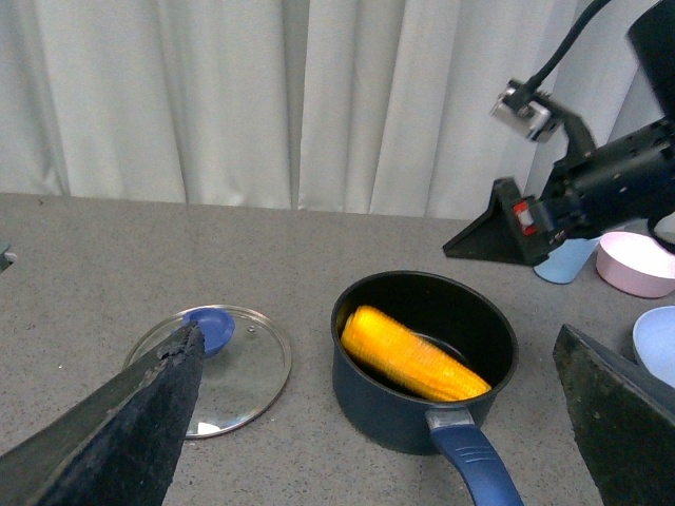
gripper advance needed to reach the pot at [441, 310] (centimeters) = 28.8
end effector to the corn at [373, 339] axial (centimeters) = 21.8
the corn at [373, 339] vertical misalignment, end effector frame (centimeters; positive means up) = -19.0
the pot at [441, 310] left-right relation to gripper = right
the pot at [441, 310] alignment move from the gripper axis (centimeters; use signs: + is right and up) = (10.3, -20.9)
